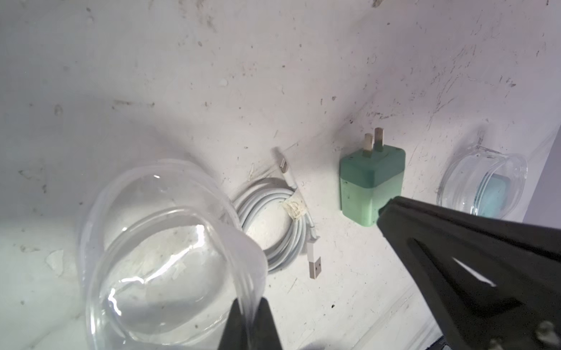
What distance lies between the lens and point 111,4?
85mm

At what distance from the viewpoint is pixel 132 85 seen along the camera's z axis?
0.312 ft

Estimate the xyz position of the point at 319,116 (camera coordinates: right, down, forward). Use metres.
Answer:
(0.024, -0.035, 0.160)

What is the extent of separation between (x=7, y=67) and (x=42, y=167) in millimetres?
34

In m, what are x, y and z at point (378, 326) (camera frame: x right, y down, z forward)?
(0.114, 0.170, 0.304)

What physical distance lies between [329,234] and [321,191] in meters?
0.04

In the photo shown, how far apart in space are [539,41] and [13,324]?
0.54 meters

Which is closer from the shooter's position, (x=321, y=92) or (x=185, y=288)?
(x=185, y=288)

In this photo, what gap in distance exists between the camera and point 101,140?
0.305 ft

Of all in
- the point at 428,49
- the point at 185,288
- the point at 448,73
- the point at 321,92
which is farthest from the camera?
the point at 448,73

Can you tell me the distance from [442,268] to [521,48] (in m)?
0.32

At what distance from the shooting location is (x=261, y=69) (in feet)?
0.42

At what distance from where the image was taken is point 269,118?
13.9 centimetres

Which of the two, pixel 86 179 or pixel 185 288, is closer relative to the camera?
pixel 86 179

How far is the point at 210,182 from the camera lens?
4.97 inches

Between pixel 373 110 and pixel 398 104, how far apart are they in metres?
0.03

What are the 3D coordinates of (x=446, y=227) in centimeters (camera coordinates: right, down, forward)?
(7.2, 2.2, 11.5)

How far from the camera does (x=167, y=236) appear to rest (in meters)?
0.12

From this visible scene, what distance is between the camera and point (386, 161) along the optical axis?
171 mm

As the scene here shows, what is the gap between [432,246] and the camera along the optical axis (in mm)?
119

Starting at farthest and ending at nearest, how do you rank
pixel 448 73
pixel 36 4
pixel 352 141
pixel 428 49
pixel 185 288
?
pixel 448 73
pixel 428 49
pixel 352 141
pixel 185 288
pixel 36 4

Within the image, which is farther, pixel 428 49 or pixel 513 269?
pixel 428 49

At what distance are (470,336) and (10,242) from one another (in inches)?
7.84
